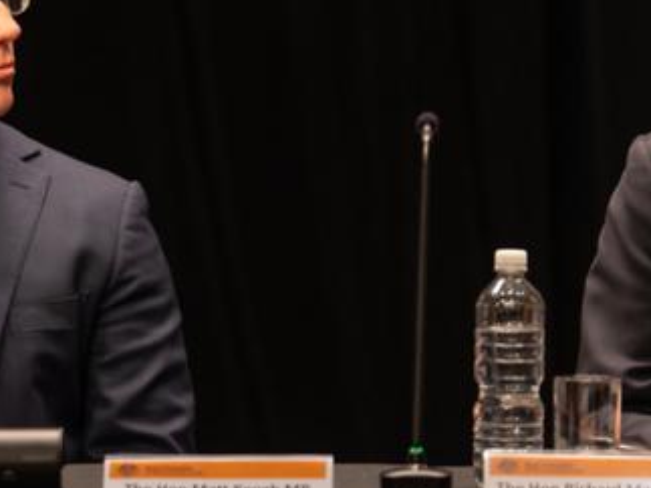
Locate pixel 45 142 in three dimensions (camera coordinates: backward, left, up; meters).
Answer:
(-8.94, 0.60, 0.22)

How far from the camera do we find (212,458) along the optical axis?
4.52m

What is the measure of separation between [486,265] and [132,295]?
2.40 m

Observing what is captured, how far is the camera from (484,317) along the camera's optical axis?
6174 mm

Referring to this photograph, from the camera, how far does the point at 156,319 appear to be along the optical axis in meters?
6.65

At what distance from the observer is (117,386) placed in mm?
6557

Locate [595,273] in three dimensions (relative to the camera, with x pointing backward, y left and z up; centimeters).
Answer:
(-675, -44, -5)

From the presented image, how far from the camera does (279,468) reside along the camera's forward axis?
444 cm

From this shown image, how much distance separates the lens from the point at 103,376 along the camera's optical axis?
6577 millimetres

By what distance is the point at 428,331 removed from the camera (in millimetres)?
9008

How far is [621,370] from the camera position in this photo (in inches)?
258

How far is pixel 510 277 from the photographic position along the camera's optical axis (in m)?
5.49

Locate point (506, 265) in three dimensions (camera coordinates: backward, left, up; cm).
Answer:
(-532, -23, -3)

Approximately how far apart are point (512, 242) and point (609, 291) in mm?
2190
